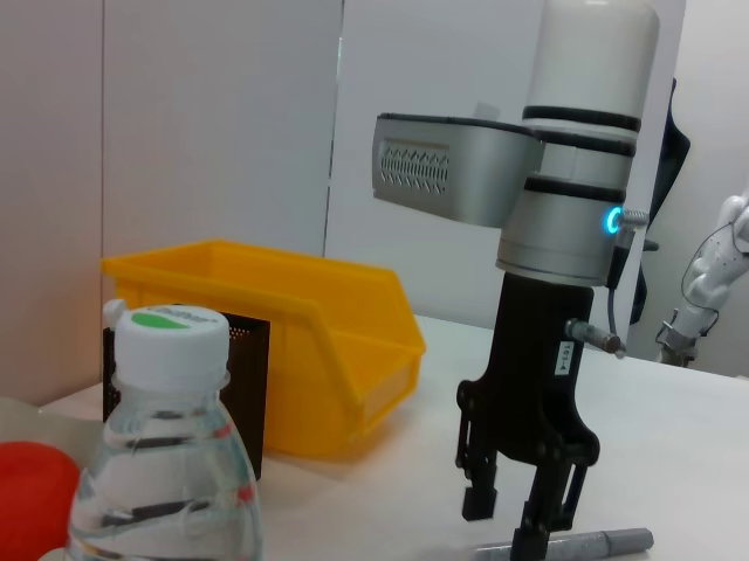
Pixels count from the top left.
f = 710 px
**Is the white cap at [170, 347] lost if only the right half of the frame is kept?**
yes

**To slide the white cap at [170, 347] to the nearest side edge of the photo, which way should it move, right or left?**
left

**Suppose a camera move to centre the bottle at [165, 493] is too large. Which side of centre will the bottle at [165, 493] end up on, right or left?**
right

